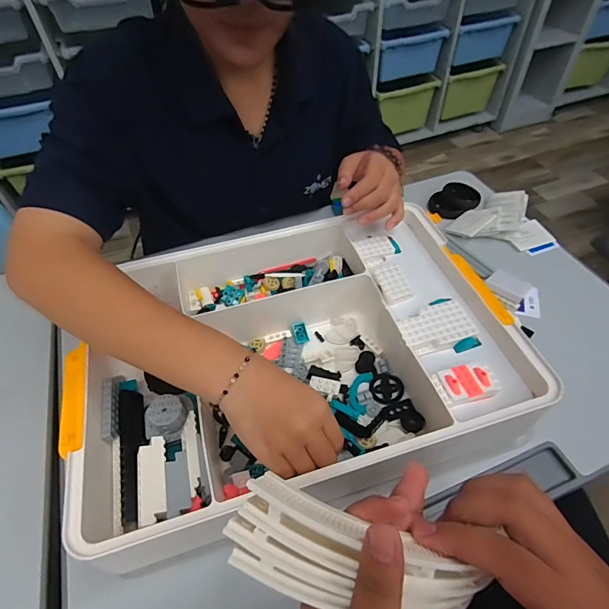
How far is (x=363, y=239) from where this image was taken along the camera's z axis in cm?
50.0

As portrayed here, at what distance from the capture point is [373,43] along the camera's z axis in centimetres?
139.2

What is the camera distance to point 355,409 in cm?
41.6

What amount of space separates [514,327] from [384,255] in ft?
0.54

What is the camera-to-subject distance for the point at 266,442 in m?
0.32

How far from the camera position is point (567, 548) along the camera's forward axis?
0.714ft

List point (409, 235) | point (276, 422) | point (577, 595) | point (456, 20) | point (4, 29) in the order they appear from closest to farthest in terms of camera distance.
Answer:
point (577, 595) → point (276, 422) → point (409, 235) → point (4, 29) → point (456, 20)

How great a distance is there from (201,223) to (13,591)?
1.411ft

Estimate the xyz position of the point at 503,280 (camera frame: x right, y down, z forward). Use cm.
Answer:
(26.7, -3.2, 54.4)

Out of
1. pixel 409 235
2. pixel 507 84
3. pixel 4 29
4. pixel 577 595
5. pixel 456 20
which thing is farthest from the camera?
pixel 507 84

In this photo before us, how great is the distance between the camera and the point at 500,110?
1.74 m

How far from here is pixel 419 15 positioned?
4.646 ft

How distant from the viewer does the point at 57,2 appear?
1066 millimetres

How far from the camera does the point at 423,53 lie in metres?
1.52

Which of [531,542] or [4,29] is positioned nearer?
[531,542]

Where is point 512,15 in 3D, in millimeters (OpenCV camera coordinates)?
(761, -1057, 1500)

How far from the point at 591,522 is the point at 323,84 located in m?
0.67

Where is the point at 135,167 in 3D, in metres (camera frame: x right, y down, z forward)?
(-0.193, -0.156, 0.466)

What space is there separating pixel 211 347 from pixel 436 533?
0.670 feet

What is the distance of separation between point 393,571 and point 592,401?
0.56 metres

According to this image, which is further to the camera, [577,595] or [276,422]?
[276,422]

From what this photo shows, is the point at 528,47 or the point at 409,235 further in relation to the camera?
the point at 528,47

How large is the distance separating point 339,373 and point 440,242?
20.0 centimetres
